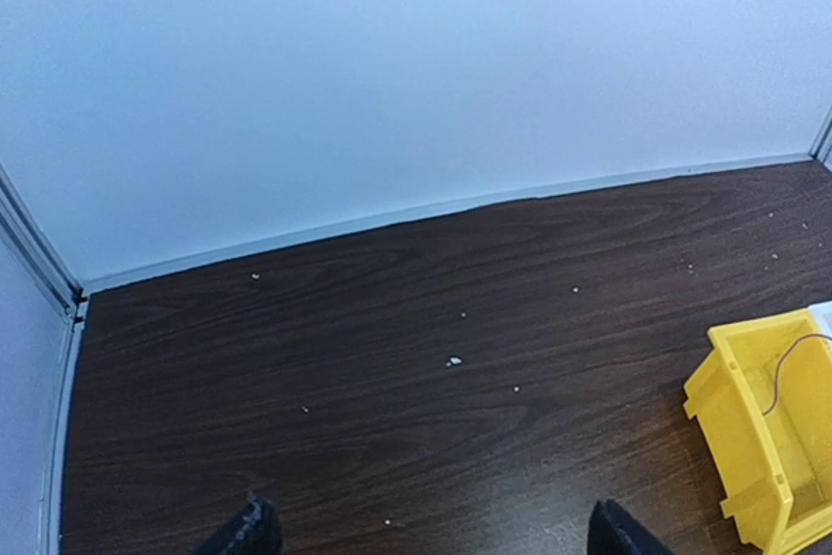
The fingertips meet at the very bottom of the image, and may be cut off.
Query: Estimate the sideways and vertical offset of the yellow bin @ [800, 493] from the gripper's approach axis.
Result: Right: 12.1 inches; down: 7.5 inches
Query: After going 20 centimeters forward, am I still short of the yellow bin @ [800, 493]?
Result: Nope
